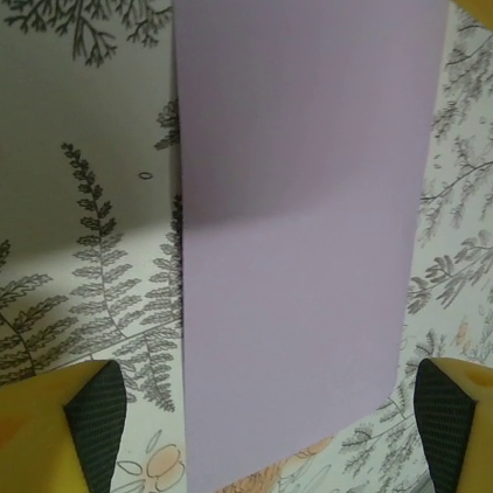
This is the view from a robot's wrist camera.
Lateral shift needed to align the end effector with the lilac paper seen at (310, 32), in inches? right: 0.4 in
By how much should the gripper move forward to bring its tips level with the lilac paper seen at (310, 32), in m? 0.059 m
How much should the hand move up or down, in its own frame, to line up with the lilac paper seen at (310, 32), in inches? up: 2.5 in
